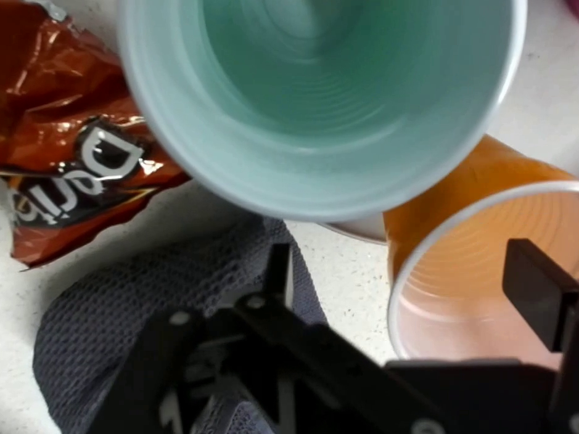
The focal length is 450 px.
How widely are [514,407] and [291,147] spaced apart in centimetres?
9.8

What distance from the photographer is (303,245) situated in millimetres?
283

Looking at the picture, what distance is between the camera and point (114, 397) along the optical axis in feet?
0.285

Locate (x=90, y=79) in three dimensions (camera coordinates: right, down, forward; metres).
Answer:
(-0.078, -0.054, 0.182)

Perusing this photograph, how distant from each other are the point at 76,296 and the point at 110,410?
0.203m

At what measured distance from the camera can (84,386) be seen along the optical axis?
0.264 meters

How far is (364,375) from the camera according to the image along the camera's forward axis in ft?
0.269

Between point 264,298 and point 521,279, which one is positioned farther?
point 521,279

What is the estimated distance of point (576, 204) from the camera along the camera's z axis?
175 mm

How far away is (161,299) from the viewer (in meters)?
0.238

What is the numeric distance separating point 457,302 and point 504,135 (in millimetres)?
102

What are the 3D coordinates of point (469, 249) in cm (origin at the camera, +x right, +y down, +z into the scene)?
(8.4, 1.5, 20.5)

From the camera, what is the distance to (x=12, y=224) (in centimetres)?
20.6

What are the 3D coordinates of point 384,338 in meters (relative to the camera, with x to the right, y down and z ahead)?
(0.071, 0.090, 0.331)

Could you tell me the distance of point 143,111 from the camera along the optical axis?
11.0 cm

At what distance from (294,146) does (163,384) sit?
3.39 inches

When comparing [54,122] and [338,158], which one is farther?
[54,122]

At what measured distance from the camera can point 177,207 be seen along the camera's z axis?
265 millimetres

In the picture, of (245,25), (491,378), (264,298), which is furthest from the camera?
(245,25)

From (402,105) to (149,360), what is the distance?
10.4 cm

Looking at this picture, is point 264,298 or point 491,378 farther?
point 264,298

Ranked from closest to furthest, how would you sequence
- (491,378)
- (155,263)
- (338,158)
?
(491,378) → (338,158) → (155,263)

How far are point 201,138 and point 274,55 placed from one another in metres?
0.093
